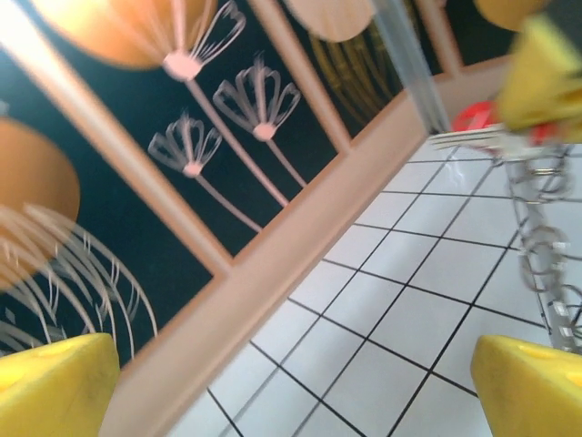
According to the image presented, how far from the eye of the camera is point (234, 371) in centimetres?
58.3

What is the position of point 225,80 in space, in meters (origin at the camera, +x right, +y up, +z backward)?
(-0.106, 0.234, -0.600)

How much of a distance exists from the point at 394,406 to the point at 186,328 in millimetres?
356

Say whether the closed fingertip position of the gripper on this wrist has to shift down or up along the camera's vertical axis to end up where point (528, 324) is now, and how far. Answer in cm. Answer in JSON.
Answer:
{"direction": "down", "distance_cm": 7.8}

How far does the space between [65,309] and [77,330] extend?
37 millimetres

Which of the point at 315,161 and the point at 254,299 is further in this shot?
the point at 315,161

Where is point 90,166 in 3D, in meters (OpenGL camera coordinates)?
(-0.282, 0.077, -0.507)

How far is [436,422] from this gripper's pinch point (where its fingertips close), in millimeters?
348

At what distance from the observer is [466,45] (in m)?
0.71

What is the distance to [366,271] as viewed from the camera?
0.59m

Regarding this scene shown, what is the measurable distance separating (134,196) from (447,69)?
0.68 meters

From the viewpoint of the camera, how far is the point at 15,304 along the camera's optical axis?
0.47 m

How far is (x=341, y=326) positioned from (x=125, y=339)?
332 mm

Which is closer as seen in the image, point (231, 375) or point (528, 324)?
point (528, 324)

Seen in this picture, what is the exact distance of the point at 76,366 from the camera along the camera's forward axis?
0.258 feet

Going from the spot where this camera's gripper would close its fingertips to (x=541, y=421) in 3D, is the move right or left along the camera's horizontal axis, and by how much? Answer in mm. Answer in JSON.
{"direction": "right", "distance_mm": 48}

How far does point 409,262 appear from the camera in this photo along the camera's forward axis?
0.55 metres

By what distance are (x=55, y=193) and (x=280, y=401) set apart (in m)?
0.42

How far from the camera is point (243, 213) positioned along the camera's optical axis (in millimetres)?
640

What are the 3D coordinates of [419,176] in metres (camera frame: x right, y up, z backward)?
(0.263, 0.089, -0.724)

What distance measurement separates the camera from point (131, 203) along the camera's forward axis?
540 millimetres

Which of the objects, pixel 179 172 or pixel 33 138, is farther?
pixel 179 172

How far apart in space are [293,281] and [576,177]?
474 millimetres

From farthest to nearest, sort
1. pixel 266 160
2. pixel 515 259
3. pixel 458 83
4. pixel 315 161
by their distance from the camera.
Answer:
pixel 458 83 > pixel 315 161 > pixel 266 160 > pixel 515 259

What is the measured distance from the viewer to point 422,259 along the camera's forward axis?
1.785 ft

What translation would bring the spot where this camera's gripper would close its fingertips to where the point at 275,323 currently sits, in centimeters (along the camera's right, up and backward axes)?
(-2.4, -14.3, -52.4)

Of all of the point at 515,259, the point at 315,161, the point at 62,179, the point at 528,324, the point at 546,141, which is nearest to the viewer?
the point at 546,141
